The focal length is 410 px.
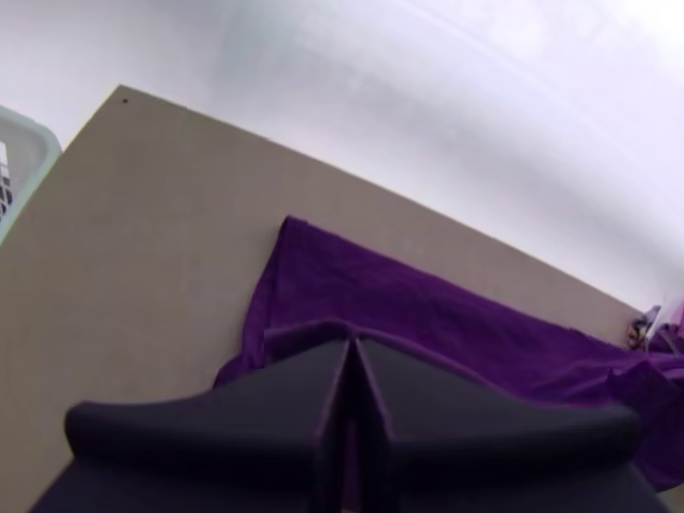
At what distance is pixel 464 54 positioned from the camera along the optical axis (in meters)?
0.423

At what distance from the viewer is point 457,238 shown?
539mm

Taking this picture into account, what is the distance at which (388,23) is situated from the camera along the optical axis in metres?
0.405

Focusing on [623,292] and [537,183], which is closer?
[537,183]

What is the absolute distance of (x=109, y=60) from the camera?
0.451m

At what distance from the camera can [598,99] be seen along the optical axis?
1.428 ft

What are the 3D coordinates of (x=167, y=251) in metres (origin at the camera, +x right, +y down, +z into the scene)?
(-0.161, -0.004, 0.358)

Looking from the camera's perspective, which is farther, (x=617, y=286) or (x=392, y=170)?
(x=617, y=286)

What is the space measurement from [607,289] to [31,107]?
1.172m

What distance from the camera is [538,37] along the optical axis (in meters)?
0.387

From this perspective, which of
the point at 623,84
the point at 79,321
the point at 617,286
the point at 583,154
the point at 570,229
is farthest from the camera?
the point at 617,286

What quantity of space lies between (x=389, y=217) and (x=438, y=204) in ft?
0.520

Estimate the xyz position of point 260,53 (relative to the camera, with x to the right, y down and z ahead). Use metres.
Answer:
(-0.099, -0.244, 0.447)

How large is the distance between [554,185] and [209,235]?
499 millimetres

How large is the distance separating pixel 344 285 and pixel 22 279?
1.021ft

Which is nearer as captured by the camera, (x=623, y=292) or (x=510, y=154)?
(x=510, y=154)

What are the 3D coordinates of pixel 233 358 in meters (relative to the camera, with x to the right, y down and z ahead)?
(-0.092, 0.086, 0.332)

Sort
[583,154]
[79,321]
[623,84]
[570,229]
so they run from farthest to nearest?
[570,229], [583,154], [623,84], [79,321]

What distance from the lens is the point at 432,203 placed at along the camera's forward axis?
0.625m

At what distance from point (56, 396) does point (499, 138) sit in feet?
1.890

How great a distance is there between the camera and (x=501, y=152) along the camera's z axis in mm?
533

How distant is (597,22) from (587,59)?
0.052m

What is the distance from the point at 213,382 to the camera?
31.8cm
